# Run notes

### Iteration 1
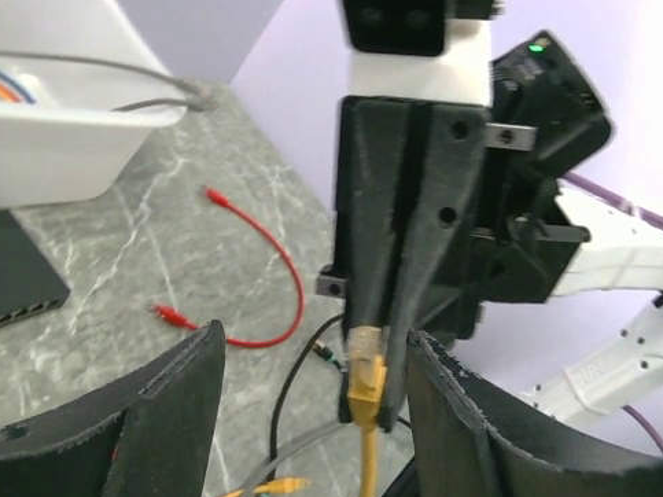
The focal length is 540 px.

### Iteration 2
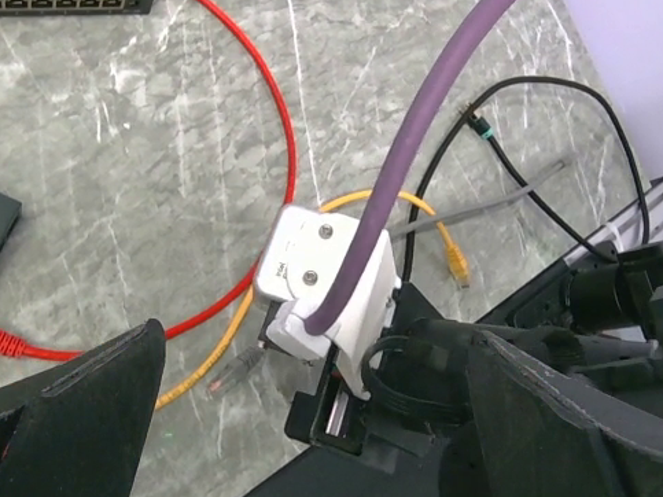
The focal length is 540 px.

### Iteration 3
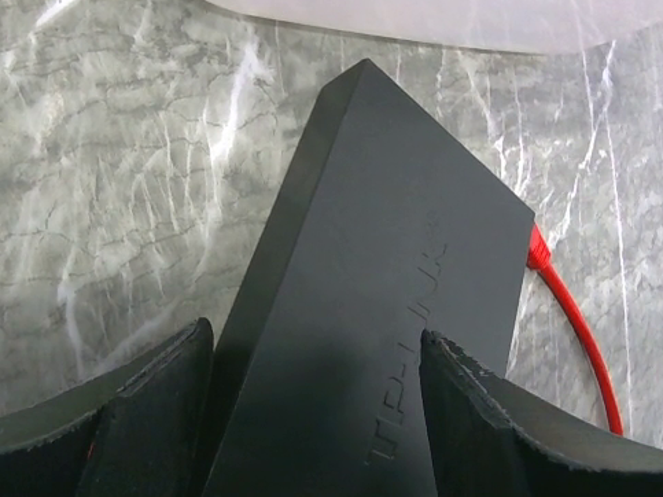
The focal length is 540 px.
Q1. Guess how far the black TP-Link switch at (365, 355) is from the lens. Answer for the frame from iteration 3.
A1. 155 mm

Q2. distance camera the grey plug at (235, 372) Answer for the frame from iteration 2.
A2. 359 mm

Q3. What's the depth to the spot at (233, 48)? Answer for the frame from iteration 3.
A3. 177 mm

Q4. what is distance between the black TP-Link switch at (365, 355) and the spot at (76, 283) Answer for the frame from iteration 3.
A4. 80 mm

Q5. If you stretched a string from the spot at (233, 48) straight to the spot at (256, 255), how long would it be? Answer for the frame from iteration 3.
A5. 69 mm

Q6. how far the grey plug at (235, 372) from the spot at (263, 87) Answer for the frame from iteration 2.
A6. 222 mm

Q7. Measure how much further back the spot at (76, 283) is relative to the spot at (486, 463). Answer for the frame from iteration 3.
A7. 52 mm

